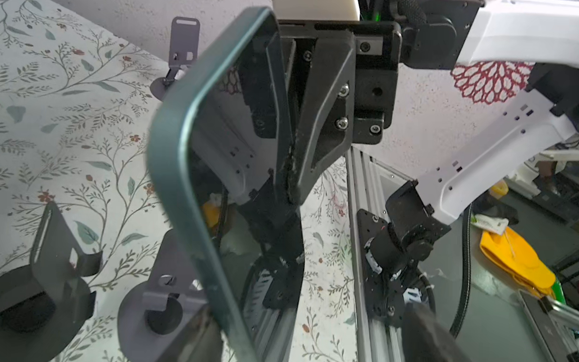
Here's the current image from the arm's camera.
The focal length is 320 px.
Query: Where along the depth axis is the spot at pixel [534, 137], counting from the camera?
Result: 35.7 cm.
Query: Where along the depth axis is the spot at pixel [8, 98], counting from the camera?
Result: 43.3 cm.
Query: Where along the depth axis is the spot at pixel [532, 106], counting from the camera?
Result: 35.7 cm.
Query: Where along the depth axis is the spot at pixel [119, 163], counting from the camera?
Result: 44.8 cm.
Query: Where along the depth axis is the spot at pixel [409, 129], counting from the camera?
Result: 74.8 cm.
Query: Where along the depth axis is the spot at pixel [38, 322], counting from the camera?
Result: 30.7 cm.
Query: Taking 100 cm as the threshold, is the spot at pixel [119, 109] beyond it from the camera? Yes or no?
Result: No.
